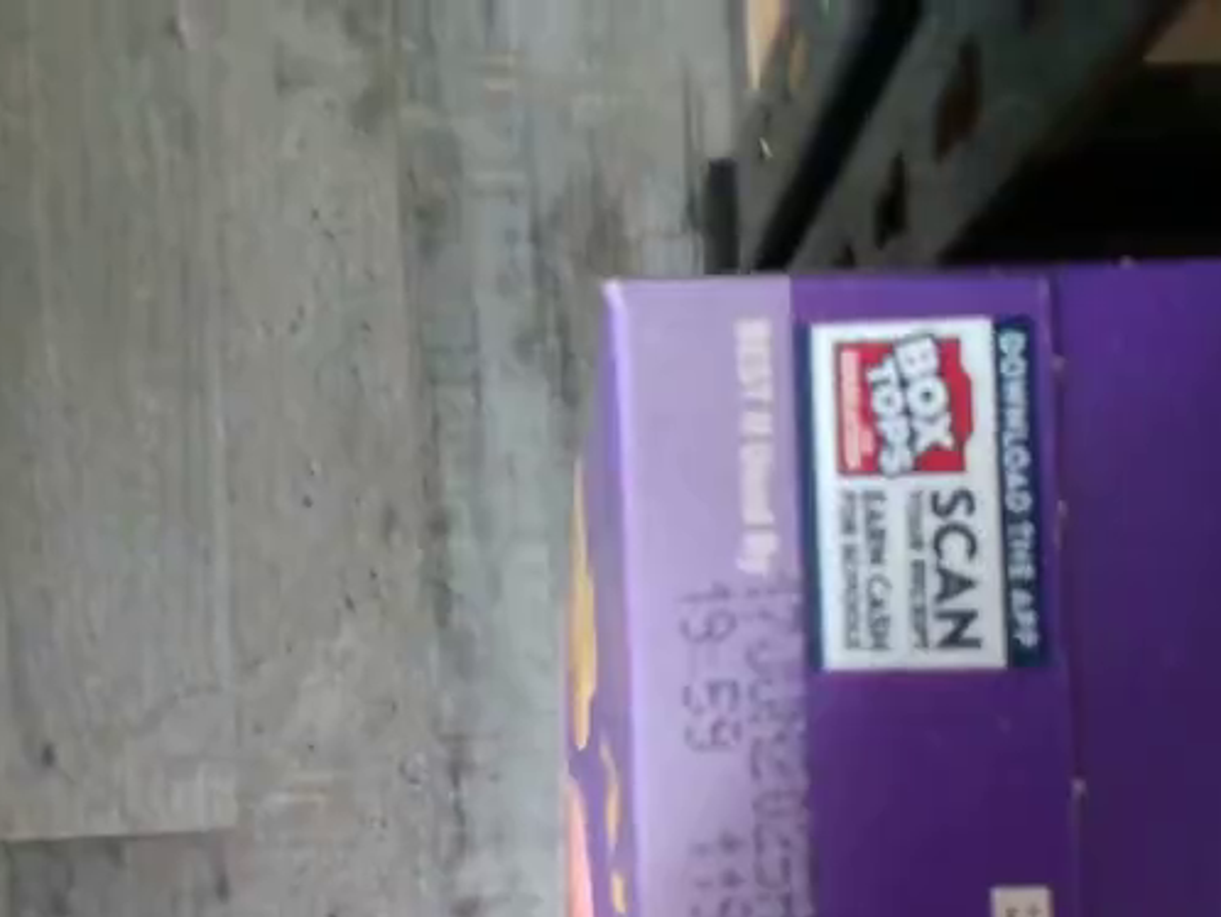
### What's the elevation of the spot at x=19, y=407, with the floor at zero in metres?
0.000 metres

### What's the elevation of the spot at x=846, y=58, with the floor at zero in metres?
0.176 metres

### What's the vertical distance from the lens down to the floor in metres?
0.427 metres

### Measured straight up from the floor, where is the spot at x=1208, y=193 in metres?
0.140 metres

